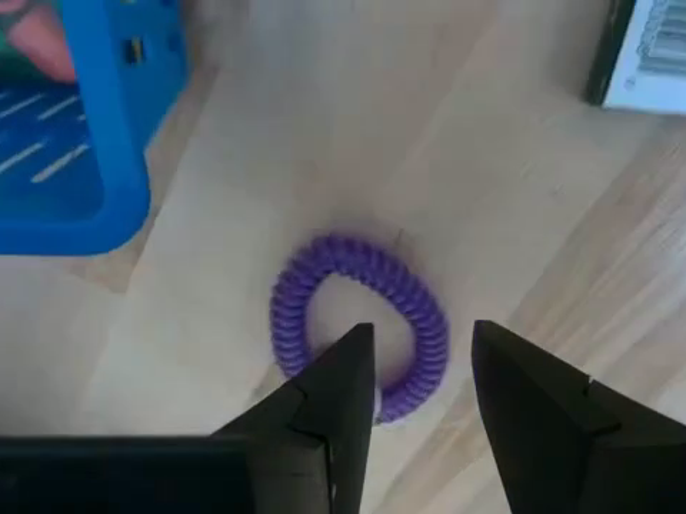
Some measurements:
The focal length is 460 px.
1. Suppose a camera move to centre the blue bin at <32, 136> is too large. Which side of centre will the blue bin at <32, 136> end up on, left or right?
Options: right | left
right
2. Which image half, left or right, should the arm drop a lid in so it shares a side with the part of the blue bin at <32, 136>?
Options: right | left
left
